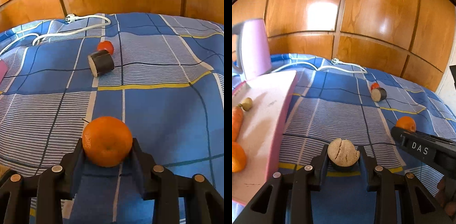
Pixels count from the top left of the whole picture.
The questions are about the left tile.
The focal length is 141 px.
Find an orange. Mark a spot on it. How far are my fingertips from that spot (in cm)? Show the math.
Where the fingertips would meet: pixel (108, 142), depth ≈ 12.9 cm
Orange: pixel (107, 141), depth ≈ 9.7 cm
Ahead = object depth − fingertip depth = 9.7 − 12.9 = -3.2 cm
Right of the fingertips ≈ -0.1 cm
Down from the fingertips ≈ -1.0 cm
Distance = √(ahead² + right² + down²) = √((-3.2)² + (-0.1)² + (-1.0)²) = 3.4 cm
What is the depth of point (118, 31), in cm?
27.8
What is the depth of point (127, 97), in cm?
16.7
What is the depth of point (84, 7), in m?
0.365
